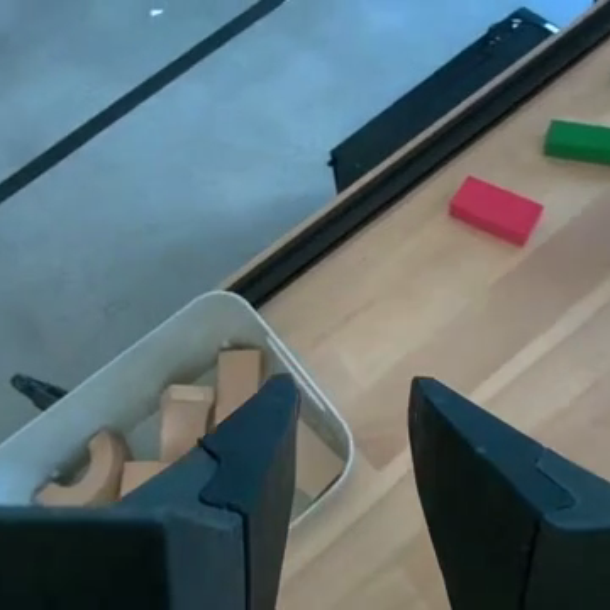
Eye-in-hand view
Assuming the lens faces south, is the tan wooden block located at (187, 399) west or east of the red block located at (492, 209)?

east

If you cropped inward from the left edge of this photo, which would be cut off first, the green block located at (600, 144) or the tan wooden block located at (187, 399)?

the tan wooden block

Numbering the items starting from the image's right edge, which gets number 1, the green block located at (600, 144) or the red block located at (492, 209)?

the green block

